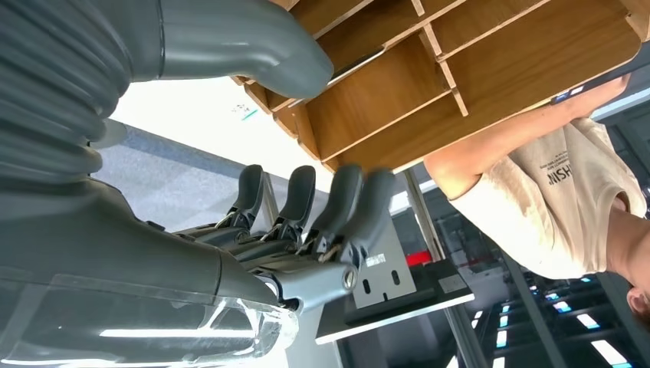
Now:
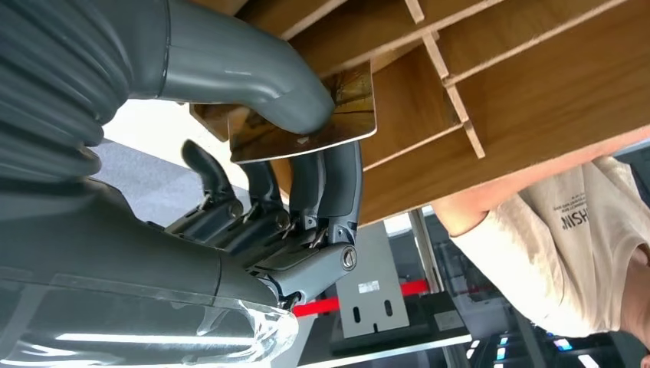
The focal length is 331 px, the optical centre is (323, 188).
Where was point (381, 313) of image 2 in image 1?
[389, 283]
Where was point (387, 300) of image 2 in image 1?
[394, 271]
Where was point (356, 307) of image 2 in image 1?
[365, 279]
